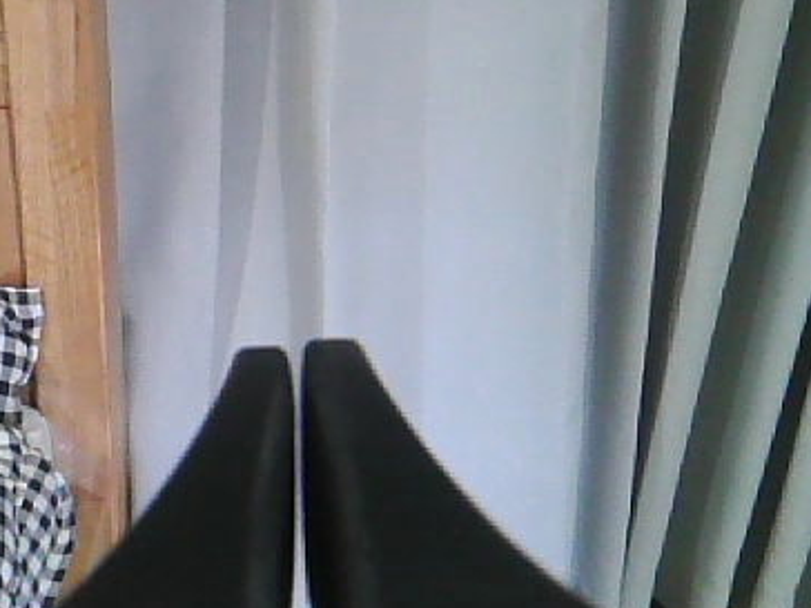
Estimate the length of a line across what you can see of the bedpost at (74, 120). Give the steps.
Real span ≈ 6.9 cm
Opposite edges: (14, 123), (109, 119)
Span in pixels = √((109 − 14)² + (123 − 119)²) = 95 px
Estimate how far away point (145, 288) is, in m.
0.96
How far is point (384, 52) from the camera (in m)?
0.88
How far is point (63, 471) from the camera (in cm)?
88.2
